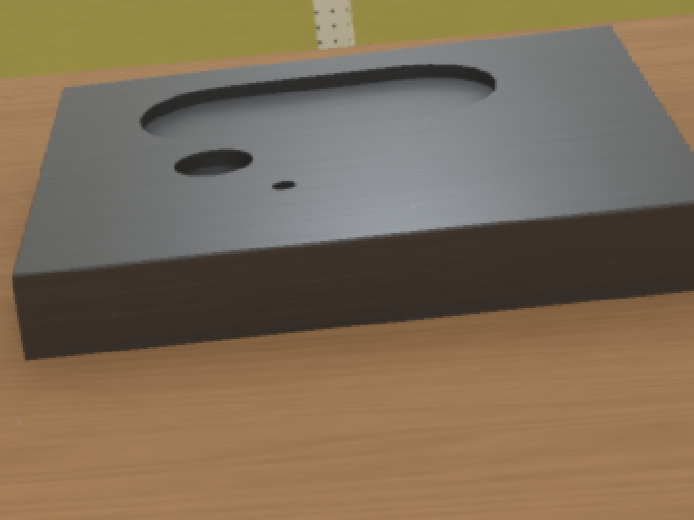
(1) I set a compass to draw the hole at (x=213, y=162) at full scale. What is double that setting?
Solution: 1.9 cm
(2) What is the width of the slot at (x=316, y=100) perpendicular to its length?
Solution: 4.5 cm
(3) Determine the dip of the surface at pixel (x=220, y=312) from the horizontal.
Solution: 90 degrees
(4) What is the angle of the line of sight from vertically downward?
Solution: 68 degrees
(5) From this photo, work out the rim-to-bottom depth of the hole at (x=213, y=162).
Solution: 0.4 cm
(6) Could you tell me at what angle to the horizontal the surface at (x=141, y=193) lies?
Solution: 0 degrees
